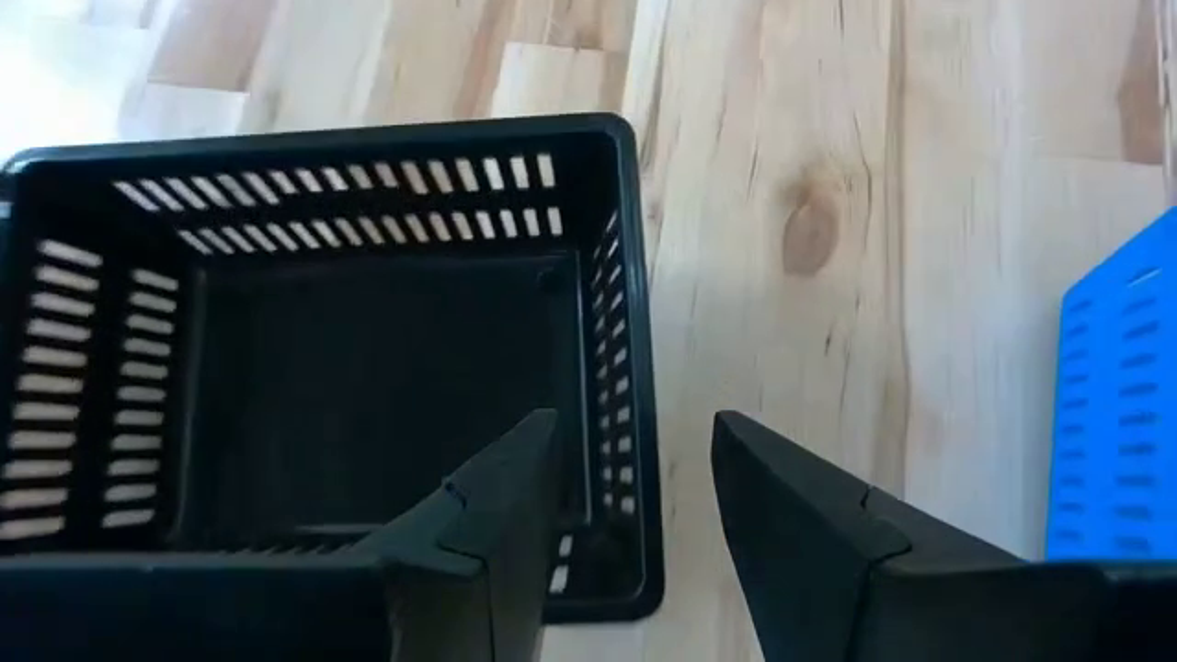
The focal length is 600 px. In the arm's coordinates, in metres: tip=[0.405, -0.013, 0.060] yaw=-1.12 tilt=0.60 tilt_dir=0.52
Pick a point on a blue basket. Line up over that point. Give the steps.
Blue basket: at (1113, 467)
Where the gripper would land: (644, 448)
Offset right in the image ≈ 0.113 m
Offset up in the image ≈ -0.003 m
Image right, in the arm's axes = (cos(yaw), sin(yaw)) = (cos(-1.12), sin(-1.12)) = (0.436, -0.900)
Image up, in the arm's axes = (-sin(yaw), cos(yaw)) = (0.900, 0.436)
Move = offset right · image right + offset up · image up = 0.113 · (0.436, -0.900) + (-0.003) · (0.900, 0.436) = (0.047, -0.103) m
Goal = tip + move = (0.405, -0.013) + (0.047, -0.103) = (0.452, -0.116) m
Distance to move = √(0.047² + (-0.103)²) = 0.113 m
Lined up before the move (within 0.02 m)? 0.113 ≥ 0.02, so no
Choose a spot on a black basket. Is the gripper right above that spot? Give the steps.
Black basket: at (304, 304)
Where the gripper would land: (644, 448)
Offset right in the image ≈ -0.109 m
Offset up in the image ≈ 0.050 m
Image right, in the arm's axes = (cos(yaw), sin(yaw)) = (cos(-1.12), sin(-1.12)) = (0.436, -0.900)
Image up, in the arm's axes = (-sin(yaw), cos(yaw)) = (0.900, 0.436)
Move = offset right · image right + offset up · image up = -0.109 · (0.436, -0.900) + 0.050 · (0.900, 0.436) = (-0.003, 0.120) m
Goal = tip + move = (0.405, -0.013) + (-0.003, 0.120) = (0.402, 0.107) m
Distance to move = √((-0.003)² + 0.120²) = 0.120 m
Lined up (within 0.02 m)? 0.120 ≥ 0.02, so no
